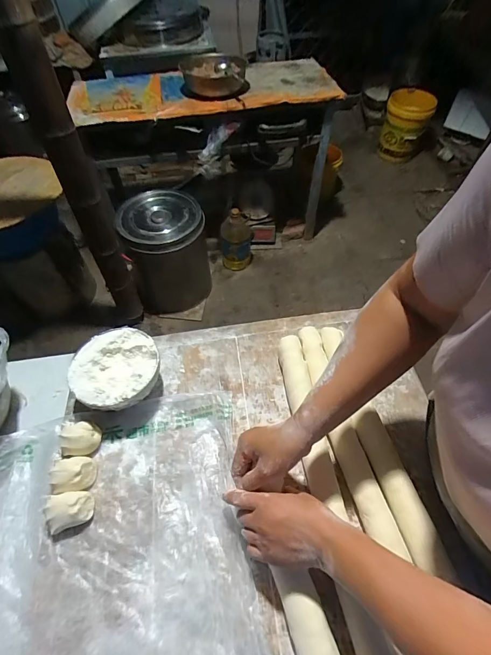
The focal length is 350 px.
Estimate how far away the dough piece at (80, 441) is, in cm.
53.9
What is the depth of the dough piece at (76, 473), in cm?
51.0
